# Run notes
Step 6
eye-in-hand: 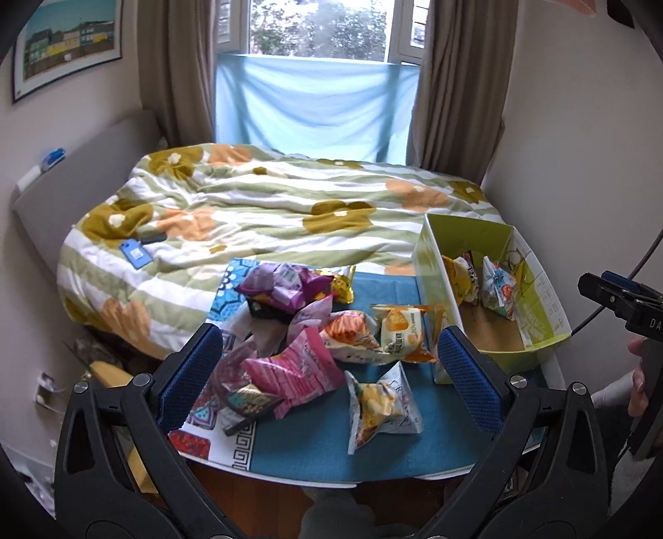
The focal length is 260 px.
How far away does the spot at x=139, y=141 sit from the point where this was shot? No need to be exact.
around 103 centimetres

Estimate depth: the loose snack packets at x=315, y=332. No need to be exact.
around 33 centimetres

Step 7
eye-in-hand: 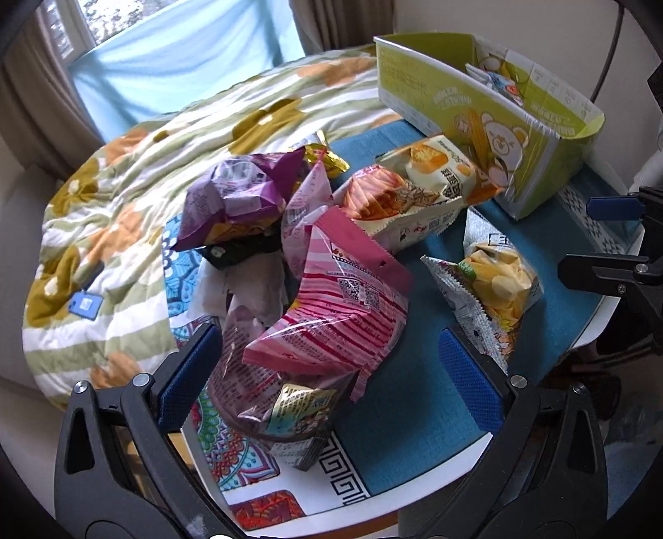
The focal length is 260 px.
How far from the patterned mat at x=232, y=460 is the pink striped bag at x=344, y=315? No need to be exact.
around 19 centimetres

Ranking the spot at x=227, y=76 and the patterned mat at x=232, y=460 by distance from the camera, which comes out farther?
the spot at x=227, y=76

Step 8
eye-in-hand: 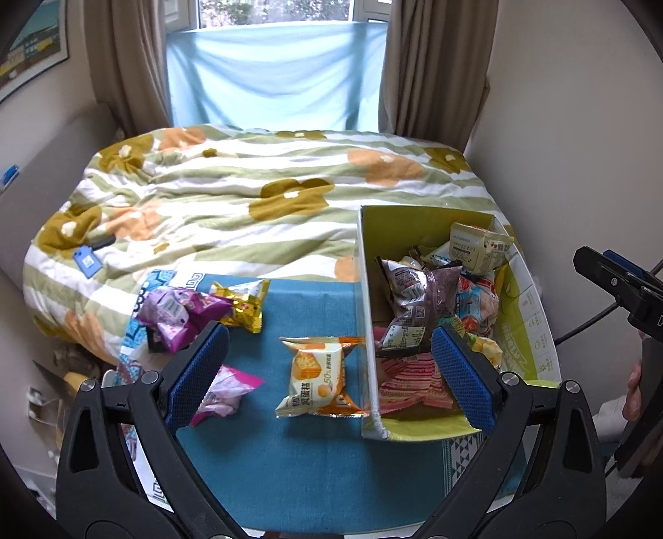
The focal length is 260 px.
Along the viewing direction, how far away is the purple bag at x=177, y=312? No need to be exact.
around 29 centimetres

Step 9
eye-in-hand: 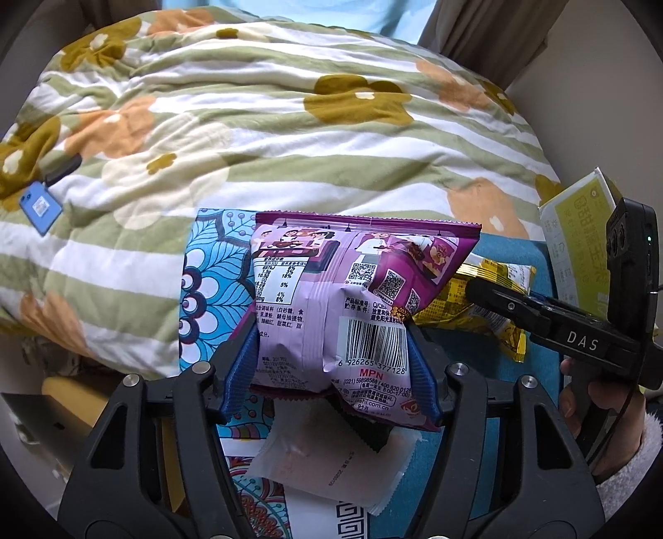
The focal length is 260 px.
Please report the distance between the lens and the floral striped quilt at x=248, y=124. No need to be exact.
around 45 centimetres

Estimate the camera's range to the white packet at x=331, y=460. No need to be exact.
around 11 centimetres

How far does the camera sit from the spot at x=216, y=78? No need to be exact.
around 48 centimetres

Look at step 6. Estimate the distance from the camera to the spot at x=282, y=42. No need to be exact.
around 110 centimetres

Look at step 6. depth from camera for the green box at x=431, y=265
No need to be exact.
around 44 centimetres

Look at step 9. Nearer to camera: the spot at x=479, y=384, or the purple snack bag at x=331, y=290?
the spot at x=479, y=384

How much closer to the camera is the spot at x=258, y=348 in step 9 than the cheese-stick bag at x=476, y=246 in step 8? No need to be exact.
24 centimetres

